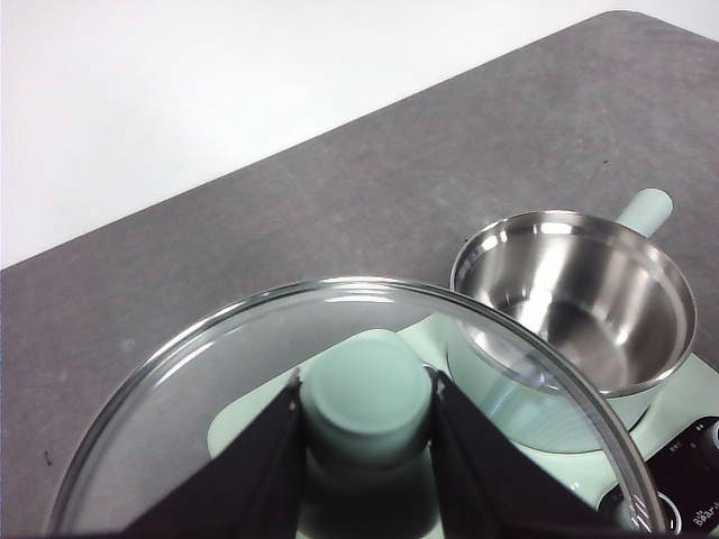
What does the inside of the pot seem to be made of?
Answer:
It seems to be made of shiny stainless steel.
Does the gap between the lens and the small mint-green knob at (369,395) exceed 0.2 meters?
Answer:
No
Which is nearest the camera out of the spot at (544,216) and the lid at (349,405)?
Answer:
The lid at (349,405)
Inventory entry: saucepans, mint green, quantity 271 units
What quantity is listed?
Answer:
271 units
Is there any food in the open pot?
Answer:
No, it's empty.
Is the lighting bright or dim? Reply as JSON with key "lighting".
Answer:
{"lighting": "bright"}
